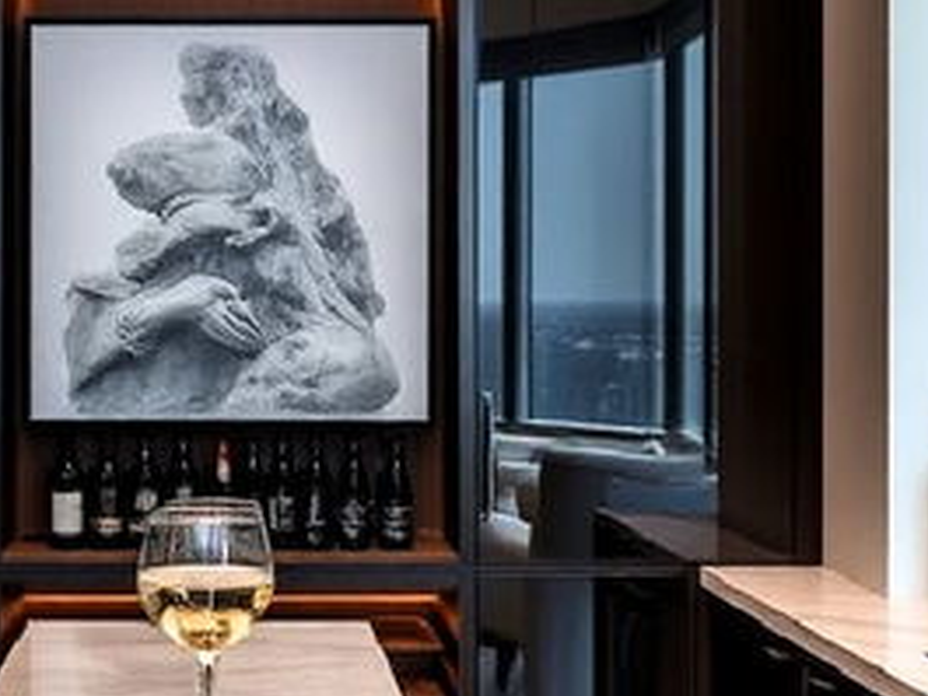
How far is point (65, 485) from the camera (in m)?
4.264
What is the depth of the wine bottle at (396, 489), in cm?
431.1
